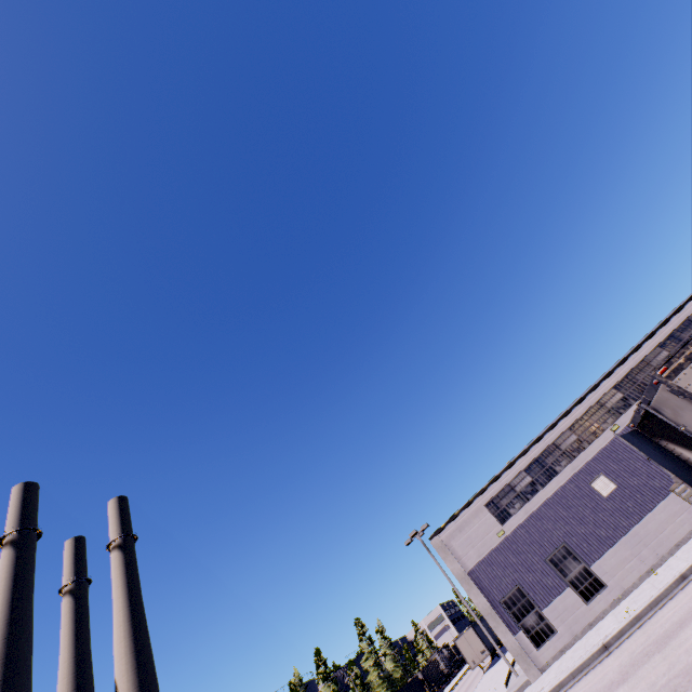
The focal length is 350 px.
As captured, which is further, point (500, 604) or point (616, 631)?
point (500, 604)

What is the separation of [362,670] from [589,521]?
83.9 meters

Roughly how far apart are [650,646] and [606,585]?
8112mm

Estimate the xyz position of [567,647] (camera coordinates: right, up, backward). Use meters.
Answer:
(11.26, -15.34, -17.62)

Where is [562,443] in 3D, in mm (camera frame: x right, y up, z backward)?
(13784, -6222, -22000)

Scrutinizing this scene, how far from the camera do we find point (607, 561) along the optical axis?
18438 millimetres

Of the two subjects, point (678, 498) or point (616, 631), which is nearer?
point (616, 631)

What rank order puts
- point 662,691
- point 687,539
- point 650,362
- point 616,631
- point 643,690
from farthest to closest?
point 650,362, point 687,539, point 616,631, point 643,690, point 662,691

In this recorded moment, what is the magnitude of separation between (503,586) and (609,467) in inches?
365

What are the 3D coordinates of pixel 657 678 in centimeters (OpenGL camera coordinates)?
(837, -892, -928)

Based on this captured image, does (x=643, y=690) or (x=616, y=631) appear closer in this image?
(x=643, y=690)

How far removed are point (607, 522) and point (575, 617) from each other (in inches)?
203

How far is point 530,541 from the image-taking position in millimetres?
20312

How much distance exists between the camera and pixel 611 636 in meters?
14.1

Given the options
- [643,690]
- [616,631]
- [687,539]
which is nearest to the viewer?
[643,690]

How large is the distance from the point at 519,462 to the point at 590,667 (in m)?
10.3

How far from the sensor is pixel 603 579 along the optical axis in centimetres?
1819

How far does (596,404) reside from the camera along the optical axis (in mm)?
22172

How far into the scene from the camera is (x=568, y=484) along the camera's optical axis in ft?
68.1

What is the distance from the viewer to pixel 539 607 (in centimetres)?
1880

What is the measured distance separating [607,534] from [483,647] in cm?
2745

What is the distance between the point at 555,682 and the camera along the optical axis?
14.5m

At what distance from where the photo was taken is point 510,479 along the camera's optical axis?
22234 millimetres
